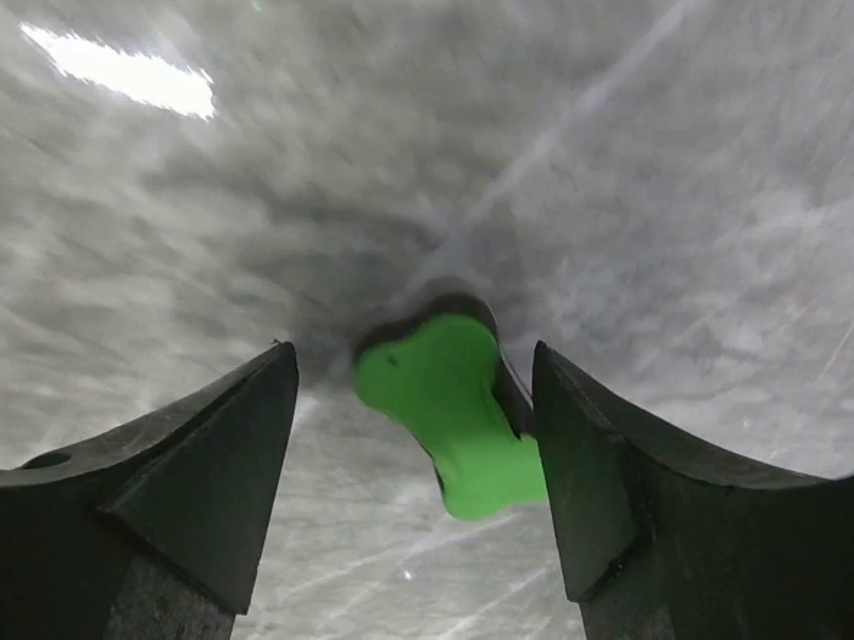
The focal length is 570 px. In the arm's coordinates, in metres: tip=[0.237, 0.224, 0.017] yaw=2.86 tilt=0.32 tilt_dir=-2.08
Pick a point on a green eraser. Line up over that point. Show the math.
Green eraser: pixel (428, 379)
Spot straight below the gripper: (411, 360)
Offset right in the image ≈ 0.003 m
Offset up in the image ≈ 0.006 m (measured in the arm's xy plane; from this camera angle, the point appears below the landing spot)
Image right, in the arm's axes = (cos(yaw), sin(yaw)) = (cos(2.86), sin(2.86)) = (-0.961, 0.278)
Image up, in the arm's axes = (-sin(yaw), cos(yaw)) = (-0.278, -0.961)
Move = offset right × image right + offset up × image up = 0.003 × (-0.961, 0.278) + 0.006 × (-0.278, -0.961) = (-0.005, -0.005) m
Goal = tip + move = (0.237, 0.224) + (-0.005, -0.005) = (0.232, 0.219) m
Length of the move = √((-0.005)² + (-0.005)²) = 0.007 m
Lined up to begin with (within 0.02 m)? 0.007 < 0.02, so yes
